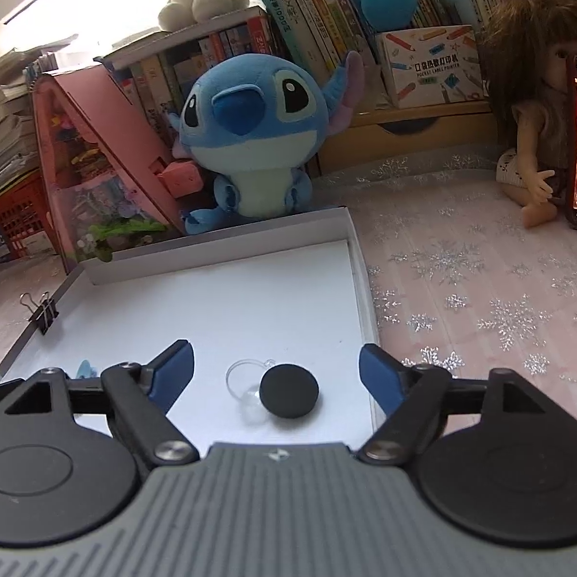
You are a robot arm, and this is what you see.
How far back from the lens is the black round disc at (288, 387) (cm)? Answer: 19.4 centimetres
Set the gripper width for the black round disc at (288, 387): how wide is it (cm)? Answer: 3.3 centimetres
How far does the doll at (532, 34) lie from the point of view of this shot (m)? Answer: 0.224 metres
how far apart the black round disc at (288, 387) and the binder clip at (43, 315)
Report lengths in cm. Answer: 25.9 centimetres
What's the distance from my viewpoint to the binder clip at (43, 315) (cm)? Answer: 29.8 centimetres
